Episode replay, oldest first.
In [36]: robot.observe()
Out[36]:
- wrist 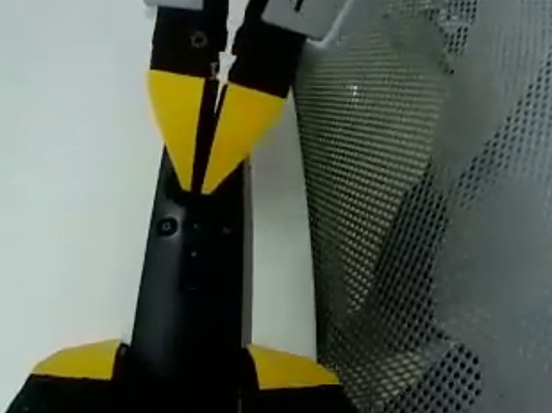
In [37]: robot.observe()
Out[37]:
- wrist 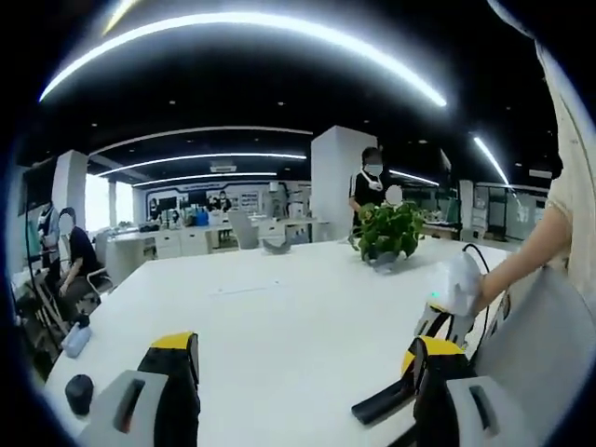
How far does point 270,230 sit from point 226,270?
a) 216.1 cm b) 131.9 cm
a
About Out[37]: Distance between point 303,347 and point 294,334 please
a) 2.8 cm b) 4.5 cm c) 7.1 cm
b
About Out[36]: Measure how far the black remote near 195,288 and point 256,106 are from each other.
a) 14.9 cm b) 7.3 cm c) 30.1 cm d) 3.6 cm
b
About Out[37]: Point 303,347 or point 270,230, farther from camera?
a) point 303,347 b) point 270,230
b
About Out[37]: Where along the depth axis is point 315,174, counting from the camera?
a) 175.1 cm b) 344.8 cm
b
